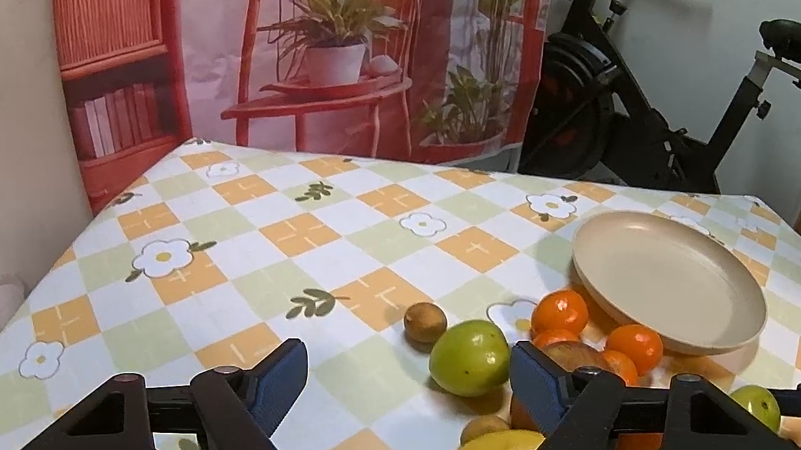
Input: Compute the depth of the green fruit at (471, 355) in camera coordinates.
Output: Approximately 248 mm.
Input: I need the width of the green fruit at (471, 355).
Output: Approximately 47 mm.
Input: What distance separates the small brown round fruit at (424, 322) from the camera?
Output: Approximately 294 mm.
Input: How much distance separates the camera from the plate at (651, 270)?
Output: Approximately 387 mm.
